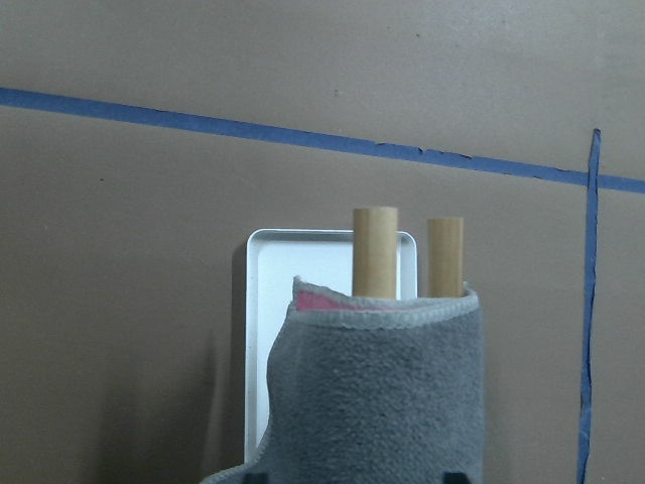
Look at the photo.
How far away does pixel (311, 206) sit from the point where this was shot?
0.293 m

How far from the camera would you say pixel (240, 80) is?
0.288 m

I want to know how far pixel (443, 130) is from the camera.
0.316 m

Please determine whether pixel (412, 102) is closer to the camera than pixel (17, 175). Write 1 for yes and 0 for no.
0

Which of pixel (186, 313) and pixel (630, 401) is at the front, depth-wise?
pixel (186, 313)

